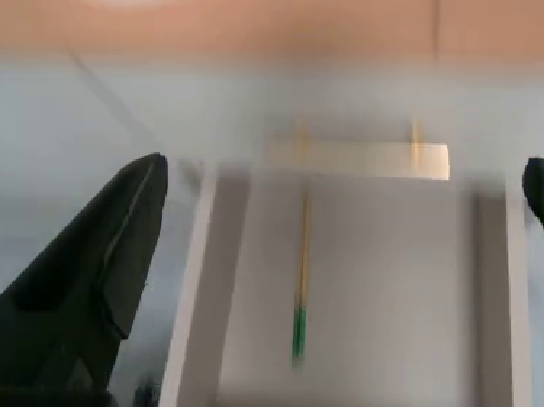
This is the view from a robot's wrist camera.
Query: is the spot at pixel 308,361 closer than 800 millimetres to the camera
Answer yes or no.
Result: yes
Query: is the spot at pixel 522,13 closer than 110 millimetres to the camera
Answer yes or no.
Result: no
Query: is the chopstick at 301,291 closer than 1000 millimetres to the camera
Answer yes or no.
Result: yes
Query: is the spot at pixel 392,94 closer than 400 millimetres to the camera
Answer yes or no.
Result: yes
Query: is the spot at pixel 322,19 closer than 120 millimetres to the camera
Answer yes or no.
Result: no
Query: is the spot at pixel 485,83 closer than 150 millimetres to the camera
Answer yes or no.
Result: no
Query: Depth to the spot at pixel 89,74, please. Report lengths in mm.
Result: 304
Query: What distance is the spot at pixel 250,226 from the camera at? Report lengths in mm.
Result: 647
